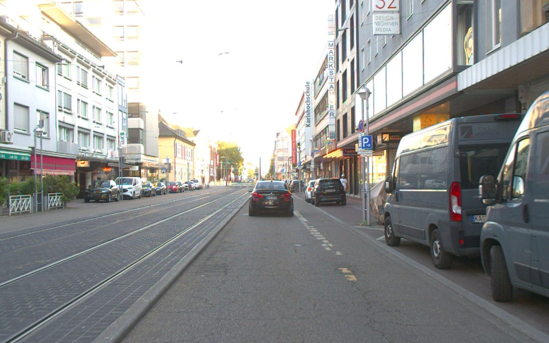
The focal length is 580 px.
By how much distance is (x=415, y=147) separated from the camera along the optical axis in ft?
36.9

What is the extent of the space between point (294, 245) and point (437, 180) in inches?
171

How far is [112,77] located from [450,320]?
58.7m

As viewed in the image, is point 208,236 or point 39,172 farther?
point 39,172

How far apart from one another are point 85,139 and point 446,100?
43.7 metres

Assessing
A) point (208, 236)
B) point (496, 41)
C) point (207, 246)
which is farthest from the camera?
point (496, 41)

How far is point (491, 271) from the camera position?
7643mm

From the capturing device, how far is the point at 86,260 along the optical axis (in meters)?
10.6

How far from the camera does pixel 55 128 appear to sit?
4436 centimetres

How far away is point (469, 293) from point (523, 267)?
1313mm

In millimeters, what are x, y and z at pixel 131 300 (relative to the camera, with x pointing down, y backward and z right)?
(1473, -6919, -1716)

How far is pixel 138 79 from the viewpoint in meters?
75.9

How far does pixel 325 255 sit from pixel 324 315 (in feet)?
16.1

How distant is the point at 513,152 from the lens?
6.91m

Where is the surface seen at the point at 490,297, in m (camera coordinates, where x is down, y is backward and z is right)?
(1.54, -7.33, 2.77)

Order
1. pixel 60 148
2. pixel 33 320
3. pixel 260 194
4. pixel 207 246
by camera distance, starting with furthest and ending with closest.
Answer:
1. pixel 60 148
2. pixel 260 194
3. pixel 207 246
4. pixel 33 320

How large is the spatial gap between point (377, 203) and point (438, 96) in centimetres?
394

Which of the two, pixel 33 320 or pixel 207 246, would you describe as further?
pixel 207 246

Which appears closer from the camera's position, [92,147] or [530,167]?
[530,167]

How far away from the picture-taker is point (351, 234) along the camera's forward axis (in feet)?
52.2

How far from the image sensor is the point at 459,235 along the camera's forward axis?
900 cm

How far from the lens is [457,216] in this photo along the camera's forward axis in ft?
30.0

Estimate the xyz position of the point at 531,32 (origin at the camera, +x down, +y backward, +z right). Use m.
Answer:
(-2.50, -10.83, 4.85)
